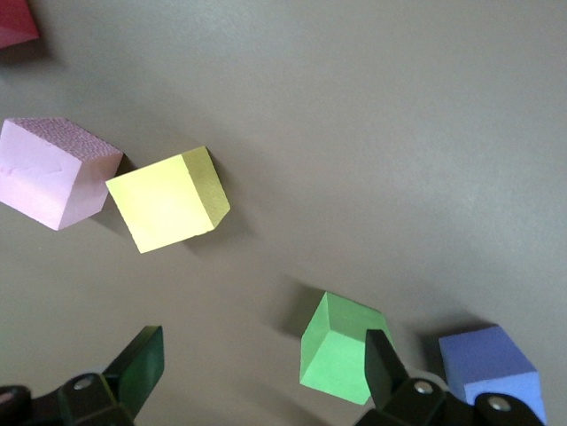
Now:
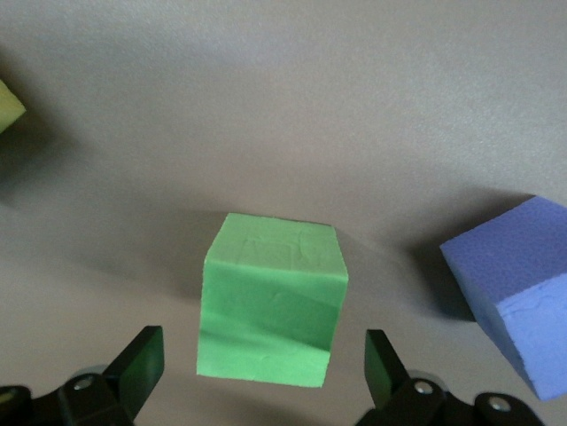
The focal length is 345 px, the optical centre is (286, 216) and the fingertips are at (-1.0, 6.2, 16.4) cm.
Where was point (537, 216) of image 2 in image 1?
[497, 338]
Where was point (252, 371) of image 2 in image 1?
[330, 388]
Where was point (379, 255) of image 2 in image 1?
[404, 336]
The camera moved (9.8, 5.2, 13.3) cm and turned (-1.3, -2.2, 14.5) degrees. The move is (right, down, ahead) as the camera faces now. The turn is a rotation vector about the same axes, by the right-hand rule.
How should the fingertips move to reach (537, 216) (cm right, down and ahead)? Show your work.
Same point in image 1: (497, 338)
Lens distortion: small
Without the rotation = (497, 338) rotated by (1.3, 2.2, -14.5) degrees = (538, 273)
Parallax in y = 273 - 216 = 57 px
Pixels from centre = 273 - 216 = 57 px
Depth = (focal length * move down - pixels from centre * move ahead) / parallax = (345 * 5.2 - 57 * 13.3) / 57 = (1794 - 758.1) / 57 = 1035.9 / 57 = 18.2 cm
Right of the camera ~ 13.5 cm
Down from the camera ~ 0.0 cm
From the fingertips = (right, down, depth) - fingertips = (13.5, 0.0, 18.2) - (-1.0, 6.2, 16.4) = (14.5, -6.2, 1.8) cm
Between the fingers? no
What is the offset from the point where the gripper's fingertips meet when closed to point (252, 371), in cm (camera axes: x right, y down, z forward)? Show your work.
Same point in image 1: (330, 388)
Lens distortion: small
Without the rotation = (330, 388) rotated by (1.3, 2.2, -14.5) degrees = (384, 362)
Parallax in x = 384 - 252 = 132 px
Pixels from centre = 384 - 286 = 98 px
Depth = (focal length * move right - pixels from centre * move ahead) / parallax = (345 * 9.8 - 98 * 13.3) / 132 = (3381 - 1303.4) / 132 = 2077.6 / 132 = 15.7 cm
Right of the camera = (x - centre x) * depth / focal length = (252 - 286) * 15.7 / 345 = -1.5 cm
Down from the camera = (y - centre y) * depth / focal length = (371 - 216) * 15.7 / 345 = 7.1 cm
From the fingertips = (right, down, depth) - fingertips = (-1.5, 7.1, 15.7) - (-1.0, 6.2, 16.4) = (-0.5, 0.9, -0.7) cm
Between the fingers? yes
